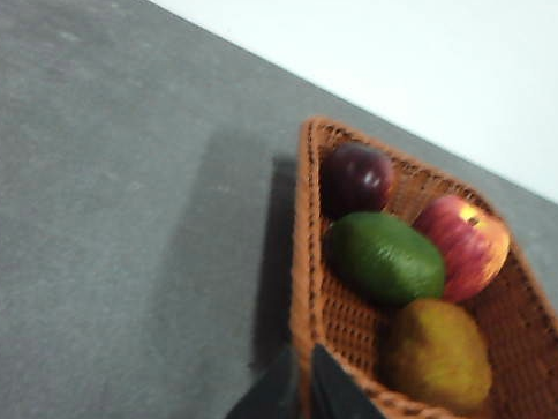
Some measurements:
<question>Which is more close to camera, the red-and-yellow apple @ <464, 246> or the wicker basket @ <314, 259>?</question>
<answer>When the red-and-yellow apple @ <464, 246> and the wicker basket @ <314, 259> are compared by distance to the camera, the closer is the wicker basket.</answer>
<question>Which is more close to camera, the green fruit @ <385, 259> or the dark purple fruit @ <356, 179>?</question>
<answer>When the green fruit @ <385, 259> and the dark purple fruit @ <356, 179> are compared by distance to the camera, the closer is the green fruit.</answer>
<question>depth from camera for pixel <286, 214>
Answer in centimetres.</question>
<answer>Measured from the camera, pixel <286, 214> is 41.4 cm away.</answer>
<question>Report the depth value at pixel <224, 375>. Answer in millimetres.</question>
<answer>Pixel <224, 375> is at a depth of 264 mm.</answer>
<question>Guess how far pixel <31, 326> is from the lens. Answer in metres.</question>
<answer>Pixel <31, 326> lies at roughly 0.240 m from the camera.</answer>
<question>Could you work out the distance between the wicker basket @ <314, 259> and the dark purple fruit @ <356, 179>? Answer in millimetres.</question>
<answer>Measured point to point, the wicker basket @ <314, 259> and the dark purple fruit @ <356, 179> are 133 mm apart.</answer>
